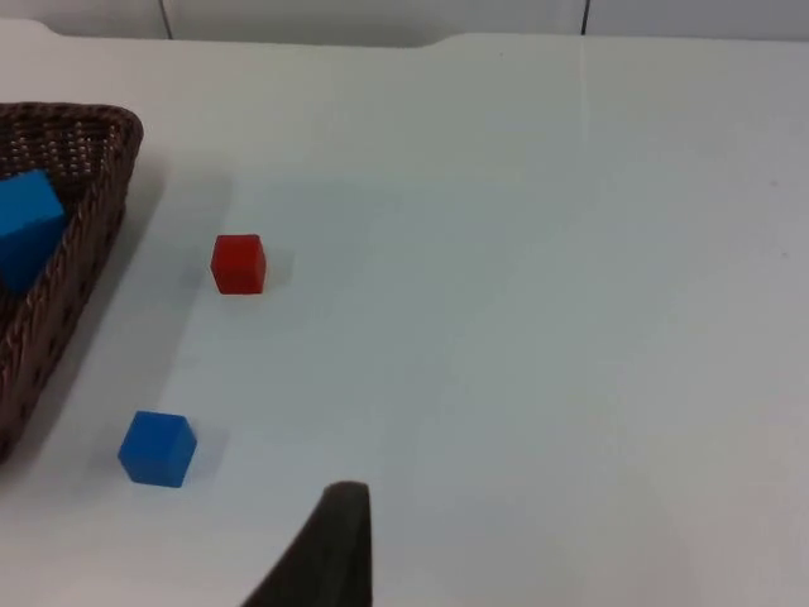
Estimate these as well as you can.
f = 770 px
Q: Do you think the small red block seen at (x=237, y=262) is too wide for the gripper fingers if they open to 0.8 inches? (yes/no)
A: yes
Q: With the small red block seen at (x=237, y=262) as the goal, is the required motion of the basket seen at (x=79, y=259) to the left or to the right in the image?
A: right
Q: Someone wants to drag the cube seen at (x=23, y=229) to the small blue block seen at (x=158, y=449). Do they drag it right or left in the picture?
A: right
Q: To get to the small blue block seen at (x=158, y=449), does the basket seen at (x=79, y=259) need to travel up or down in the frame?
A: down
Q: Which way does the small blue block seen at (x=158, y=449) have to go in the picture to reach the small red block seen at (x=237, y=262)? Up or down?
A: up
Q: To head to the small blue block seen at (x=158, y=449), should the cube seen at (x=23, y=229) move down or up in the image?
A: down
